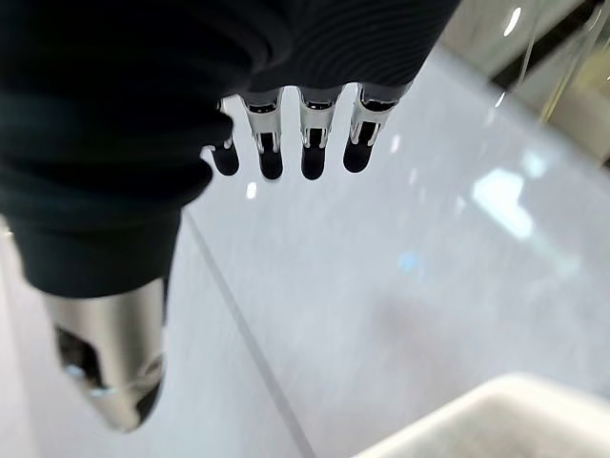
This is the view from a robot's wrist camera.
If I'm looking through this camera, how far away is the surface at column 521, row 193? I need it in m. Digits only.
0.473
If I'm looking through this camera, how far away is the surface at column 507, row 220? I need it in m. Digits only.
0.468
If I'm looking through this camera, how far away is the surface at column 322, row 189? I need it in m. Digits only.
0.543
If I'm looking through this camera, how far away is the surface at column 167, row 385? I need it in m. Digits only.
0.501
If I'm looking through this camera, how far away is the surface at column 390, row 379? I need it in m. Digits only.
0.468
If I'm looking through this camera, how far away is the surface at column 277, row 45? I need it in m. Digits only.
0.062
